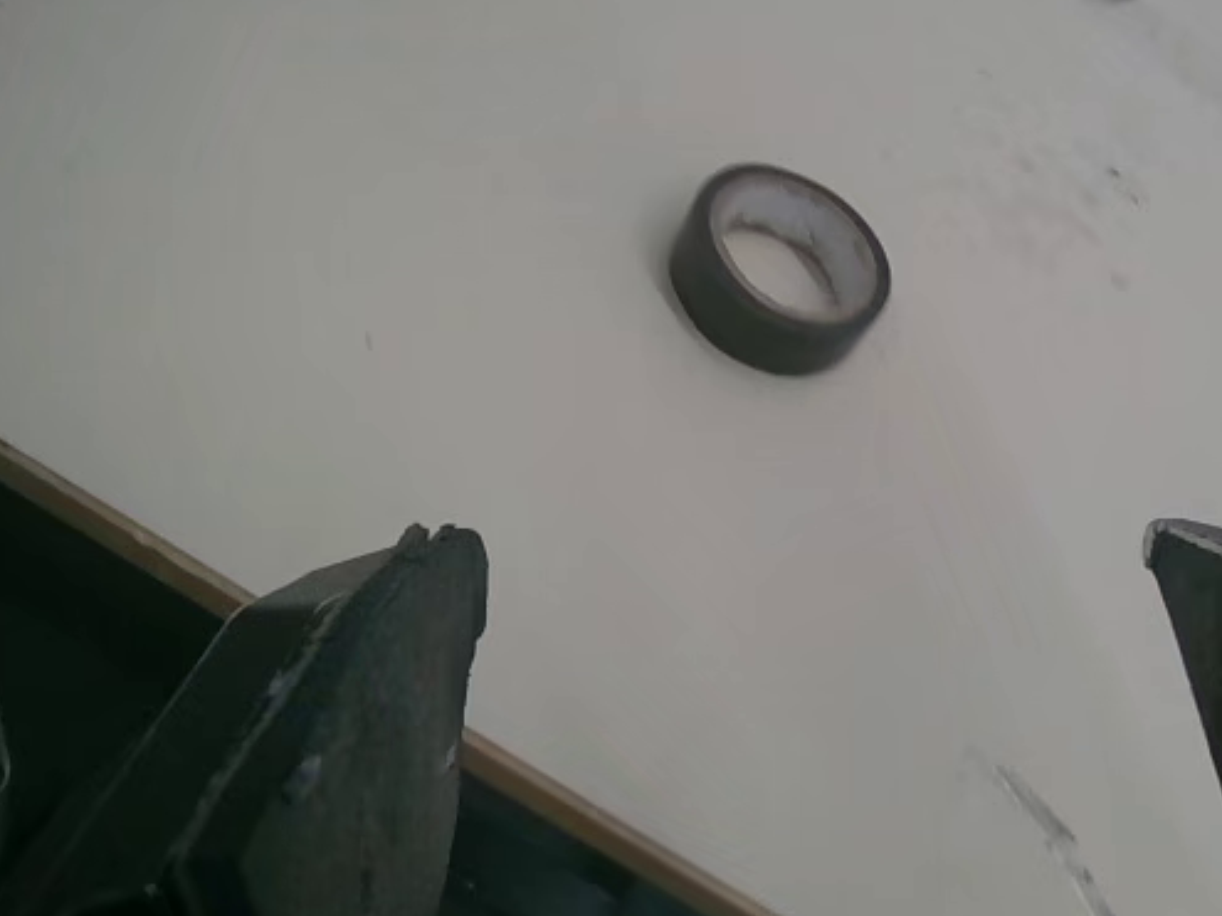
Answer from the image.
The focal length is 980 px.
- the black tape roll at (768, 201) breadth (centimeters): 4.8
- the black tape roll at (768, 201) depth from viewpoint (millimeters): 237
